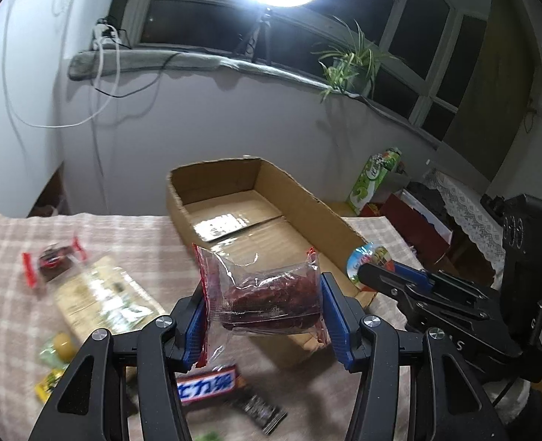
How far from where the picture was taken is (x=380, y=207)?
2.779 feet

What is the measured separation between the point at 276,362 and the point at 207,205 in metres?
0.22

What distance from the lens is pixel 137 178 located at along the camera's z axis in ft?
1.99

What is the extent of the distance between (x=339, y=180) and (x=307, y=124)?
29.8 cm

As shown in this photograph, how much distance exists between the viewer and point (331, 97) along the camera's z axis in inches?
24.61

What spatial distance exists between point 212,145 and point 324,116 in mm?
364

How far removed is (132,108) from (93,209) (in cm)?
38.2

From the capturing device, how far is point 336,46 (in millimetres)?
1119

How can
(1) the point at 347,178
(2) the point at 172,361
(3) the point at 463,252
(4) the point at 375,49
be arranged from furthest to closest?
1. (4) the point at 375,49
2. (3) the point at 463,252
3. (1) the point at 347,178
4. (2) the point at 172,361

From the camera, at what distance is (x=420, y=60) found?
1.25 meters

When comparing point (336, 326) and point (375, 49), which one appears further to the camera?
point (375, 49)

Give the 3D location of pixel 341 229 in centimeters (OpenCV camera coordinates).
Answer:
(9.1, 1.2, 28.7)

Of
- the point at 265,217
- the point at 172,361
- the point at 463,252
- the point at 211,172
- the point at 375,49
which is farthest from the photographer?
the point at 375,49

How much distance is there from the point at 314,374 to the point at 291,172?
67.7 centimetres

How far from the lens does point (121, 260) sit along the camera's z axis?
0.697ft

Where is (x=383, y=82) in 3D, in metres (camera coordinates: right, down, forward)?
(0.872, -1.057, 1.376)

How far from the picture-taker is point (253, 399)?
0.485ft

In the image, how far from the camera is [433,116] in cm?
155.9

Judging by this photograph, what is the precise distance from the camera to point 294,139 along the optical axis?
0.70 metres

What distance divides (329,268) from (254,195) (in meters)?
0.17

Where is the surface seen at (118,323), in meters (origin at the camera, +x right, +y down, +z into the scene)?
(-0.120, 0.081, 0.138)

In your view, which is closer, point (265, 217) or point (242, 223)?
point (242, 223)

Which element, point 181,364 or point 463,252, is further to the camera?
point 463,252
